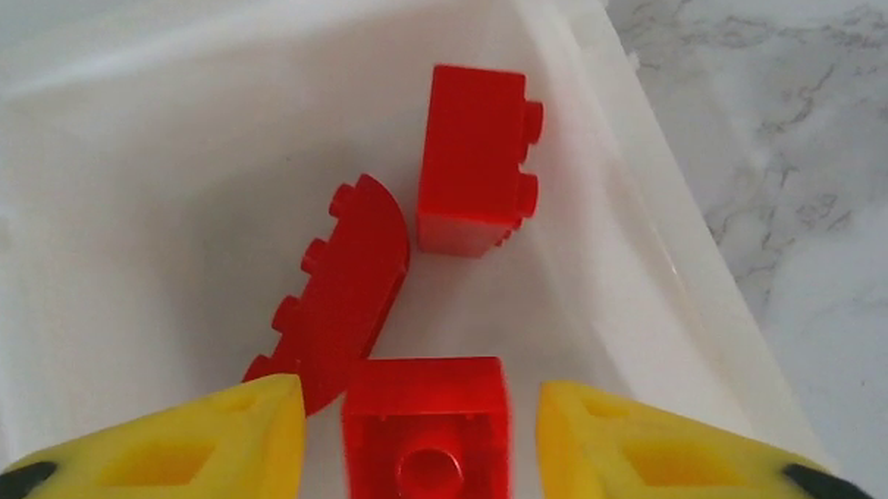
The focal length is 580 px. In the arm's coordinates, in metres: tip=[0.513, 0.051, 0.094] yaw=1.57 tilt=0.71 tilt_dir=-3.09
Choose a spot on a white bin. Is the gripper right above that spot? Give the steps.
White bin: at (595, 166)
Going straight down, the gripper lands at: (432, 383)
Error right in the image: about 0.032 m
Error up in the image: about 0.043 m
Image right, in the arm's axes = (cos(yaw), sin(yaw)) = (cos(1.57), sin(1.57)) = (0.001, 1.000)
Image up, in the arm's axes = (-sin(yaw), cos(yaw)) = (-1.000, 0.001)
Move = error right * image right + error up * image up = 0.032 * (0.001, 1.000) + 0.043 * (-1.000, 0.001) = (-0.043, 0.032) m
Goal = tip + move = (0.513, 0.051) + (-0.043, 0.032) = (0.470, 0.083) m
Length of the move = sqrt((-0.043)^2 + 0.032^2) = 0.054 m
Lined up (within 0.02 m)? 0.054 >= 0.02, so no
